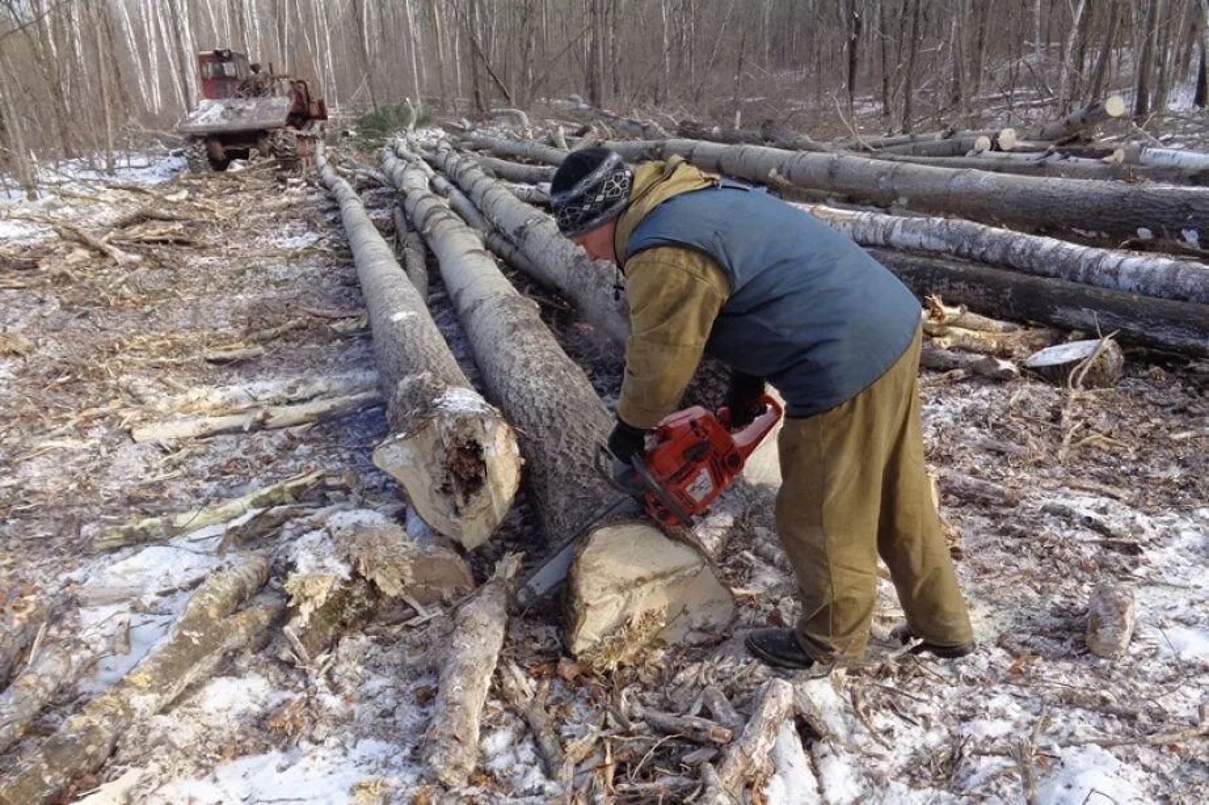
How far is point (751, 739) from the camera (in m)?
2.29
